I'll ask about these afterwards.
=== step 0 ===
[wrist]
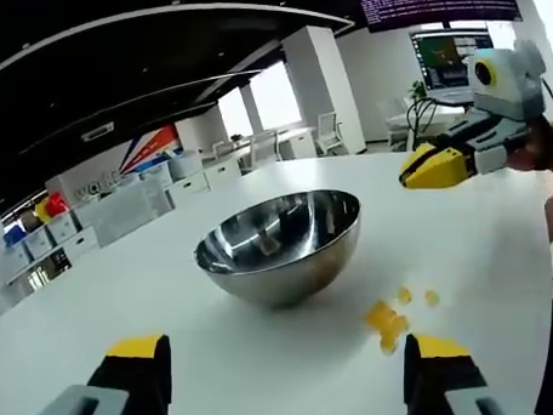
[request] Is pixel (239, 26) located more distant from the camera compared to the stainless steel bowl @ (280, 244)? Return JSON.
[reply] {"value": true}
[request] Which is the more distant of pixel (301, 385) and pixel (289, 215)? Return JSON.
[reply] {"value": "pixel (289, 215)"}
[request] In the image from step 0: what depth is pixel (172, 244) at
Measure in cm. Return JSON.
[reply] {"value_cm": 64.9}
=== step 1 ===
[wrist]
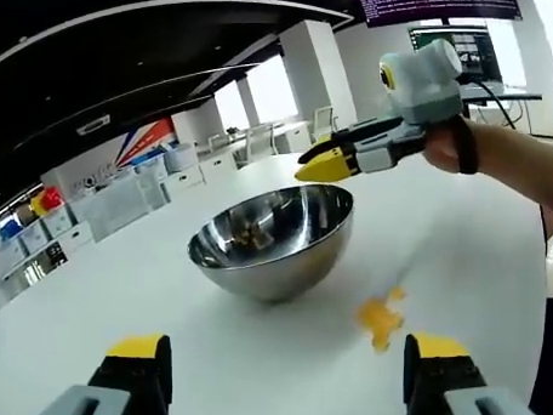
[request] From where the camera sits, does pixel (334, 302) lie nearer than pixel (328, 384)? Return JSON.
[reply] {"value": false}
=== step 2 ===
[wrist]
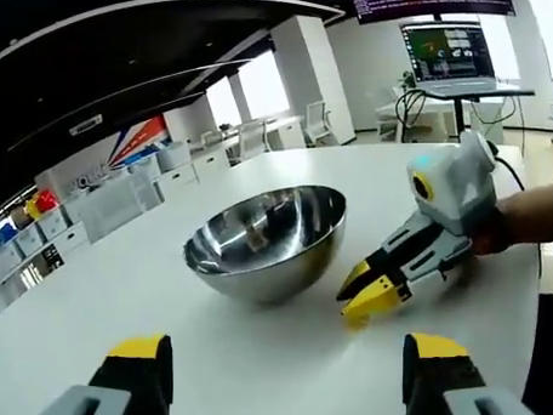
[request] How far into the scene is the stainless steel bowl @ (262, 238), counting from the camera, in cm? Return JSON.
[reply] {"value_cm": 34.7}
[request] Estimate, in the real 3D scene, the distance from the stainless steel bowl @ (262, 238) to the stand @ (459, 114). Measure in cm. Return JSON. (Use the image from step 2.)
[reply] {"value_cm": 88.6}
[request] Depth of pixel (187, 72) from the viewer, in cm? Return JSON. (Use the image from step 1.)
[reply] {"value_cm": 471.8}
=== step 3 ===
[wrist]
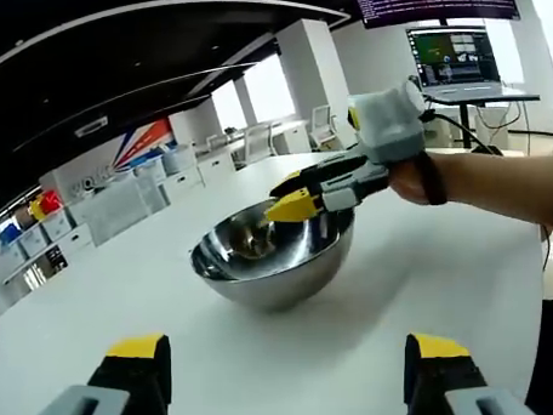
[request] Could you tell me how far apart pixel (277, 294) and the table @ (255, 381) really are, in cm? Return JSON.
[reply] {"value_cm": 9.2}
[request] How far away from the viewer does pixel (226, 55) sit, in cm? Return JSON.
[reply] {"value_cm": 446.0}
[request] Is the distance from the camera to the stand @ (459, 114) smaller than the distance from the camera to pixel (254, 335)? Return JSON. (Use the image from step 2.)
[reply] {"value": false}
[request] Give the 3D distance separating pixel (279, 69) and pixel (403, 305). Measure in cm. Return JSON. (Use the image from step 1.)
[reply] {"value_cm": 564.9}
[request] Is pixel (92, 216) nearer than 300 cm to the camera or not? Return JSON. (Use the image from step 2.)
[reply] {"value": true}
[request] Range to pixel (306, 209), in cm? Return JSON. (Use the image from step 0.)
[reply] {"value_cm": 35.9}
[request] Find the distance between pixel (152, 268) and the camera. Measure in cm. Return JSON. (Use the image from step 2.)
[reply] {"value_cm": 48.8}
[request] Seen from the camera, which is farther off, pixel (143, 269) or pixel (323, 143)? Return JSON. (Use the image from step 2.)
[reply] {"value": "pixel (323, 143)"}
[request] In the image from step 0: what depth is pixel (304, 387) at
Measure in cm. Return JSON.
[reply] {"value_cm": 17.6}
